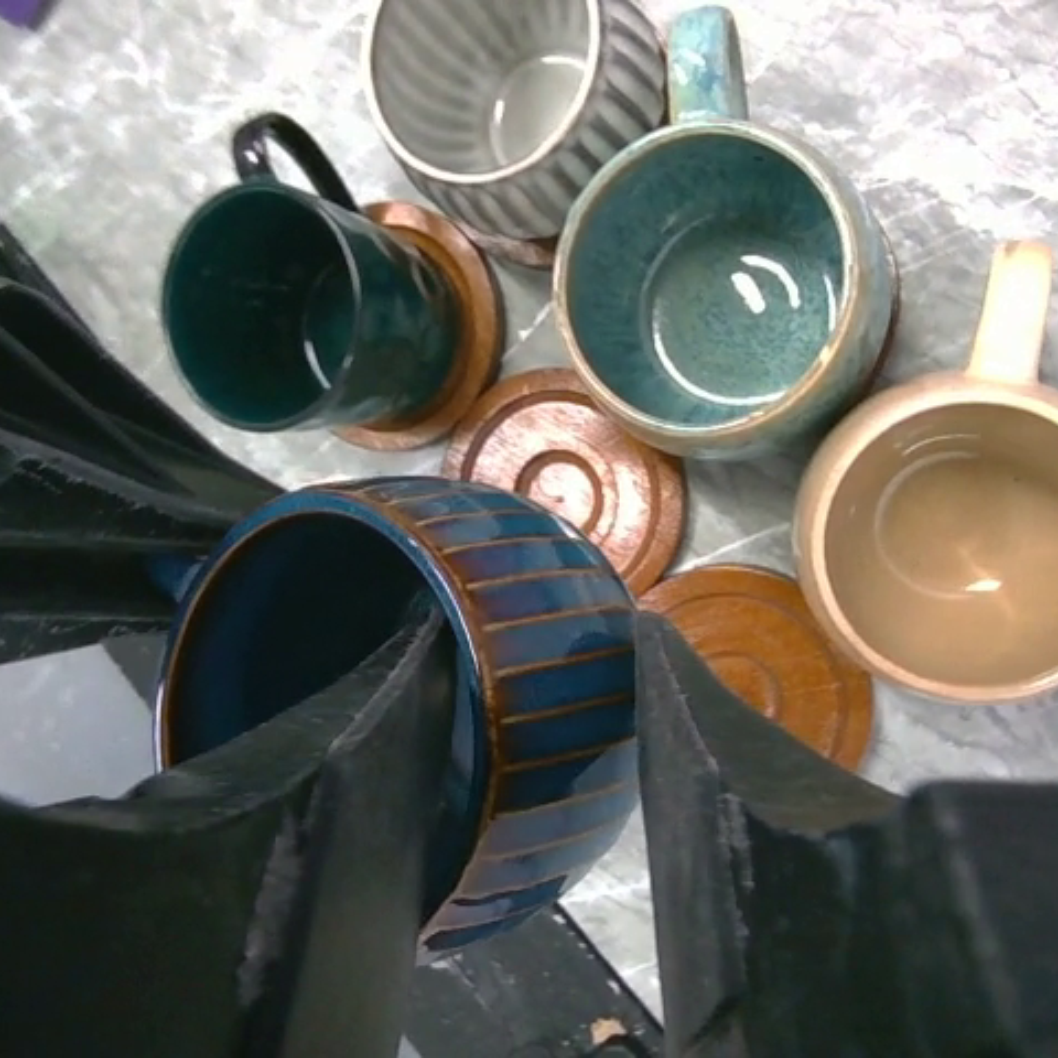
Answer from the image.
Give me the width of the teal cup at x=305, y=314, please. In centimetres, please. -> Around 10.8 centimeters across.
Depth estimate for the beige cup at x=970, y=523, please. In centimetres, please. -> Maybe 31.1 centimeters.
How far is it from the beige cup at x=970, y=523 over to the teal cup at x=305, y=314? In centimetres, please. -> It comes to 28.4 centimeters.
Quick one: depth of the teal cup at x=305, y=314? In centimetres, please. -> It's 37.9 centimeters away.
